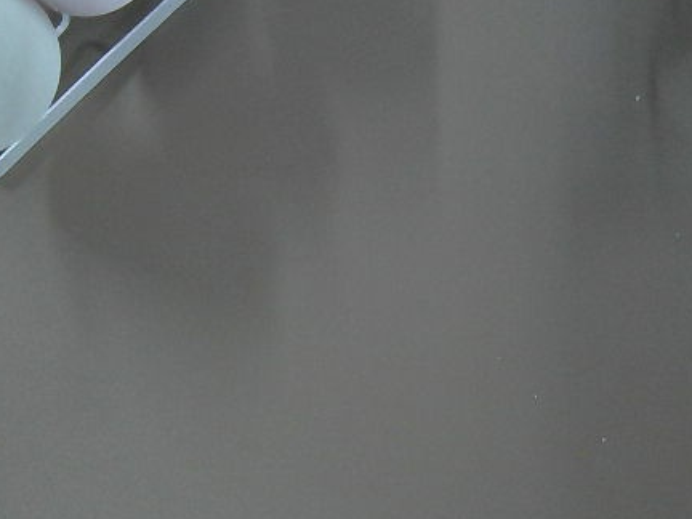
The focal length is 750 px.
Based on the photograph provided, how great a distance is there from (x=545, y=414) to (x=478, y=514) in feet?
0.204

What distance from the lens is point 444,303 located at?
0.384m

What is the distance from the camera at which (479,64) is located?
0.399 metres

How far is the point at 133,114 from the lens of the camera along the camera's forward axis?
38.7 cm

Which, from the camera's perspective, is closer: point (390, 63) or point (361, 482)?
point (361, 482)

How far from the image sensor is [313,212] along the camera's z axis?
386 millimetres

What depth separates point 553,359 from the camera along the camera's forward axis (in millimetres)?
384

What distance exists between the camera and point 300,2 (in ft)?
1.306

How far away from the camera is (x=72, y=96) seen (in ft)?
1.248

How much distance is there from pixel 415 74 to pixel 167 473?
0.790 feet

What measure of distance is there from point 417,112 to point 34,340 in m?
0.226

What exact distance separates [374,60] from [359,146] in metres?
0.047

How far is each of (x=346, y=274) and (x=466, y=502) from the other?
131 mm

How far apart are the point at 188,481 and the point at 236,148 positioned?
17.0 cm

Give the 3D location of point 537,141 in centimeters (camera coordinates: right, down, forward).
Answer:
(10.2, -6.2, 39.6)

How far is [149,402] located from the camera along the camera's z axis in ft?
1.216

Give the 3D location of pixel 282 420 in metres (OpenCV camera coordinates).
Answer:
(-0.032, 0.081, 0.373)

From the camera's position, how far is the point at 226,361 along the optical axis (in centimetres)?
37.5

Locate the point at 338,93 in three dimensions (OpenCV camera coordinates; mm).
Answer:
(-4, -86, 394)

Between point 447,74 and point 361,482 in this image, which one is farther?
point 447,74
